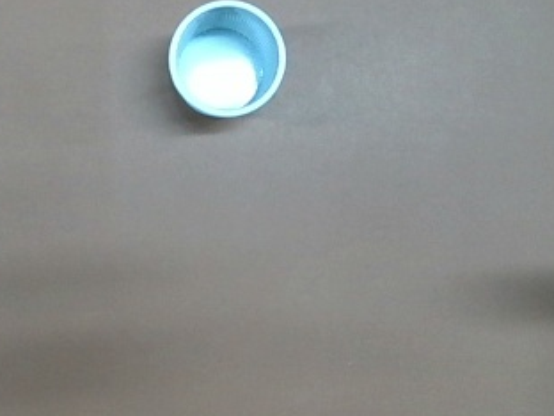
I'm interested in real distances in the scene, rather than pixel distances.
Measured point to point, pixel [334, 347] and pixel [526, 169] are 23.8cm apart.
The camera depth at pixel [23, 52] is 59.9cm.
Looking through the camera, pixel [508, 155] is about 65.8cm away.
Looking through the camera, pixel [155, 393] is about 63.5cm away.
